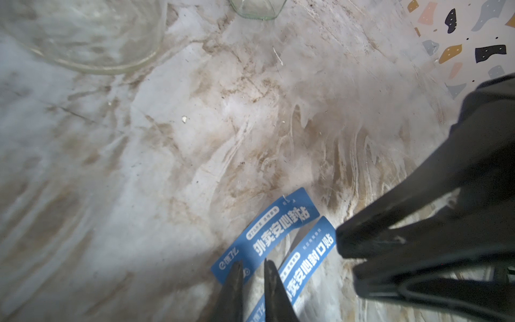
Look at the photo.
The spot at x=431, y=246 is 7.4 centimetres above the table.
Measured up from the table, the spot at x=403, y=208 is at 6.6 centimetres.
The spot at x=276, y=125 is 0.0 centimetres above the table.
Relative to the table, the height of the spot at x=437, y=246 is 7.5 centimetres.
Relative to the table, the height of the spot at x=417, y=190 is 7.1 centimetres.
